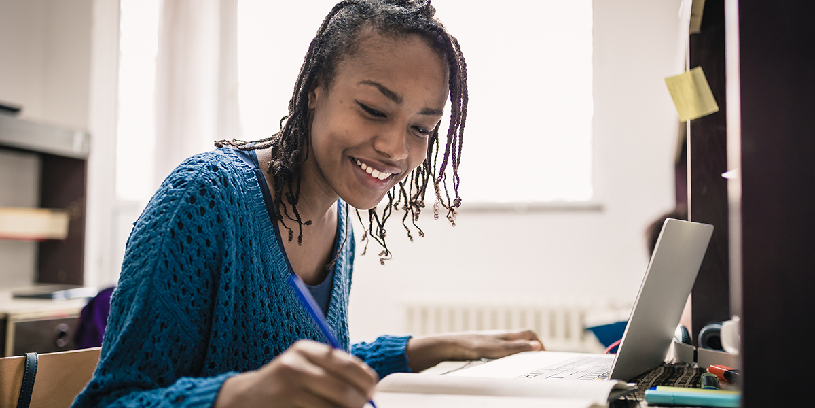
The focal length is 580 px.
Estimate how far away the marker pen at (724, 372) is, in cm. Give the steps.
Edge pixels: (707, 369), (740, 377)
Physical span parallel to the image plane ≈ 4.6 cm
Span in pixels = √((740 − 707)² + (377 − 369)²) = 34 px
Depth = focal length × physical span / span in pixels = 580 × 4.6 / 34 = 78.5 cm
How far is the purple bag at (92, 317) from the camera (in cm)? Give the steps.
Edge pixels: (99, 291), (86, 348)
Physical span parallel to the image plane ≈ 16.7 cm
Span in pixels = √((99 − 86)² + (348 − 291)²) = 58 px
Depth = focal length × physical span / span in pixels = 580 × 16.7 / 58 = 167.0 cm
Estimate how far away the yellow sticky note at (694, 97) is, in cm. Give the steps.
Edge pixels: (683, 72), (700, 117)
Physical span parallel to the image plane ≈ 7.5 cm
Span in pixels = √((700 − 683)² + (117 − 72)²) = 48 px
Depth = focal length × physical span / span in pixels = 580 × 7.5 / 48 = 90.6 cm
